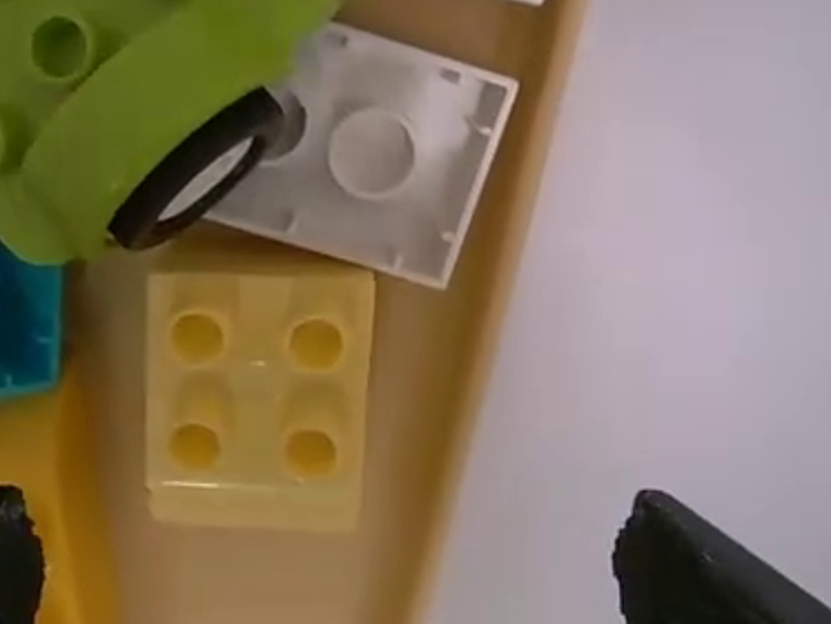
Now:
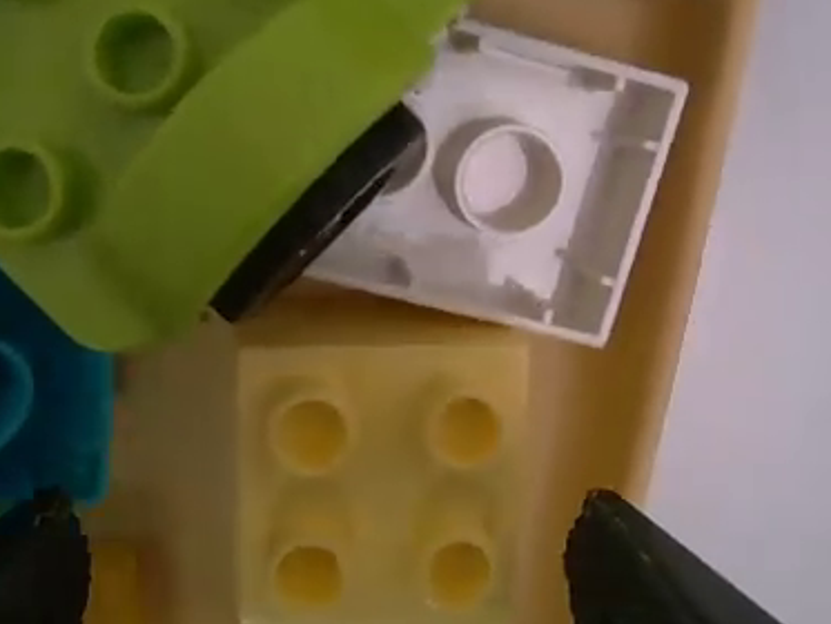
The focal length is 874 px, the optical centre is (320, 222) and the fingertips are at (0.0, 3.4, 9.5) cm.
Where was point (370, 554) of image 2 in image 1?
[243, 434]
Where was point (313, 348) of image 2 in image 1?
[201, 275]
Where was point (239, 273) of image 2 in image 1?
[123, 211]
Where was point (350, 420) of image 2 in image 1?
[226, 330]
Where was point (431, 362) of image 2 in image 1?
[290, 290]
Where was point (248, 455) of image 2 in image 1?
[153, 351]
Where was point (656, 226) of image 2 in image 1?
[491, 195]
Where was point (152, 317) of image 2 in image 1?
[68, 241]
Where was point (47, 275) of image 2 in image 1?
out of view
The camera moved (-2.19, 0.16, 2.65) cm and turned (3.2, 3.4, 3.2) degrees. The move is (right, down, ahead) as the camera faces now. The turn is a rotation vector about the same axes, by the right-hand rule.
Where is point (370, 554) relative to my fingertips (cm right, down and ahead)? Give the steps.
Same point in image 1: (243, 434)
Lens distortion: small
Without the rotation = (243, 434) rotated by (-3.2, -3.4, -3.2) degrees = (202, 494)
Parallax in x = 202 − 370 = -168 px
Pixels from centre = 202 − 320 = -118 px
Depth = (focal length × move right − pixels from centre × move ahead) ÷ parallax = (874 × (-2.19) − (-118) × 2.65) ÷ (-168) = (-1914.06 − (-312.7)) ÷ (-168) = -1601.36 ÷ (-168) = 9.5 cm
Right of the camera = (x − centre x) × depth ÷ focal length = (370 − 320) × 9.5 ÷ 874 = 0.5 cm
Down from the camera = (y − centre y) × depth ÷ focal length = (554 − 222) × 9.5 ÷ 874 = 3.6 cm
Offset = (right, down, depth) − fingertips = (0.5, 3.6, 9.5) − (0.0, 3.4, 9.5) = (0.5, 0.2, 0.0) cm
Between the fingers? yes
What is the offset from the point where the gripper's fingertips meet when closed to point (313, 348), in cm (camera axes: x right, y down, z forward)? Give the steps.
Same point in image 1: (201, 275)
Lens distortion: small
Without the rotation = (201, 275) rotated by (-3.2, -3.4, -3.2) degrees = (152, 333)
Parallax in x = 152 − 313 = -161 px
Pixels from centre = 152 − 320 = -168 px
Depth = (focal length × move right − pixels from centre × move ahead) ÷ parallax = (874 × (-2.19) − (-168) × 2.65) ÷ (-161) = (-1914.06 − (-445.2)) ÷ (-161) = -1468.86 ÷ (-161) = 9.1 cm
Right of the camera = (x − centre x) × depth ÷ focal length = (313 − 320) × 9.1 ÷ 874 = -0.1 cm
Down from the camera = (y − centre y) × depth ÷ focal length = (348 − 222) × 9.1 ÷ 874 = 1.3 cm
Offset = (right, down, depth) − fingertips = (-0.1, 1.3, 9.1) − (0.0, 3.4, 9.5) = (-0.1, -2.1, -0.4) cm
Between the fingers? no
